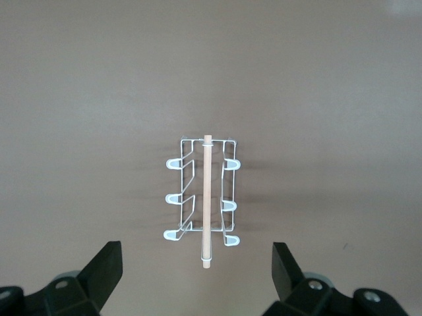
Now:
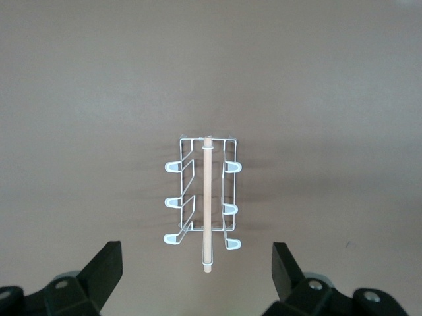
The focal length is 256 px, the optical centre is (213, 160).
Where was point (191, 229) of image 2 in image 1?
[190, 229]
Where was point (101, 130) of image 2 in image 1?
[105, 130]
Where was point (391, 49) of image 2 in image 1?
[384, 56]
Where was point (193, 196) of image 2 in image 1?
[193, 196]
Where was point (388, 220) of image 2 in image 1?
[385, 222]
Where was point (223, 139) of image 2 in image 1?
[223, 141]
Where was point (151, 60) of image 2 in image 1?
[154, 64]
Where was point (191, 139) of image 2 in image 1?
[192, 140]
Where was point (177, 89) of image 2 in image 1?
[179, 91]
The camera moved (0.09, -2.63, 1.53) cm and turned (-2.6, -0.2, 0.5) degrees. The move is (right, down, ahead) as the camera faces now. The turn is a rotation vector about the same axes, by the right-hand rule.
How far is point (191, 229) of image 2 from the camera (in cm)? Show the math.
Match in image 1: (190, 229)
Lens distortion: small
With the camera's turn undone = (190, 229) rotated by (2.6, 0.2, -0.5) degrees = (192, 217)
Shift in y = 217 − 229 = -12 px
Pixels from centre = 217 − 160 = 57 px
Depth = (focal length × move down − pixels from centre × move ahead) ÷ shift = (256 × (-2.63) − 57 × 1.53) ÷ (-12) = (-673.28 − 87.21) ÷ (-12) = -760.49 ÷ (-12) = 63.4 cm
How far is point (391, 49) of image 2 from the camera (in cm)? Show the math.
Match in image 1: (384, 56)
Lens distortion: small
With the camera's turn undone = (384, 56) rotated by (2.6, 0.2, -0.5) degrees = (388, 40)
Shift in y = 40 − 49 = -9 px, too small to triangulate
Estimated depth ≈ 58.2 cm
